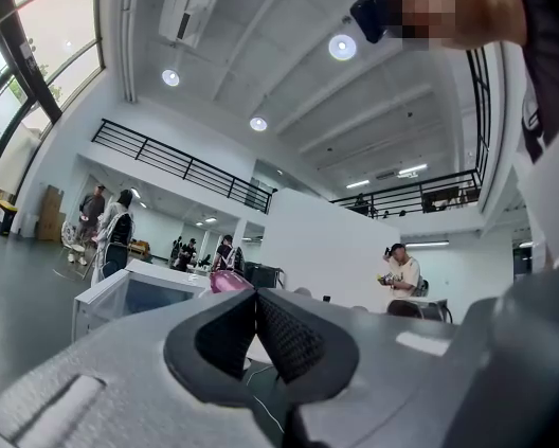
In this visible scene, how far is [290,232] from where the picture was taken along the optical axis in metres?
4.178

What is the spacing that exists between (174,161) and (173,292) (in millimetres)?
4527

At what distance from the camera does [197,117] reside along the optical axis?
403.8 centimetres

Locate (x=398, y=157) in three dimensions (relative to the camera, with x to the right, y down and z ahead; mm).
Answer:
(4737, -2502, 5341)

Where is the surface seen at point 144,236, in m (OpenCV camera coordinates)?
(-4.909, 0.551, 4.681)

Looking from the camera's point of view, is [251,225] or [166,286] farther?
[251,225]

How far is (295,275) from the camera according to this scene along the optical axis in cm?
361.1

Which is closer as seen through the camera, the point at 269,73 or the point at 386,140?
the point at 269,73

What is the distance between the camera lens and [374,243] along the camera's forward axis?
2625 millimetres

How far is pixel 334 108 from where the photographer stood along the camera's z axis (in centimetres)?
419.9

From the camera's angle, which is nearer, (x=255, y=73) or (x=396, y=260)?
(x=396, y=260)

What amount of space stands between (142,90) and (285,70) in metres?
4.433

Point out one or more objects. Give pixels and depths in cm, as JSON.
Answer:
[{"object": "microwave", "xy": [128, 298], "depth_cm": 46.5}]

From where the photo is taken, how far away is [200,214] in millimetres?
5000

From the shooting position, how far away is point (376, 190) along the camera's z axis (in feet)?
22.848

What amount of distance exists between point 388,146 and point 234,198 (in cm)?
582.1

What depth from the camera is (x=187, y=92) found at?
3693mm

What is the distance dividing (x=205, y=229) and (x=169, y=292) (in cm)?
596.0
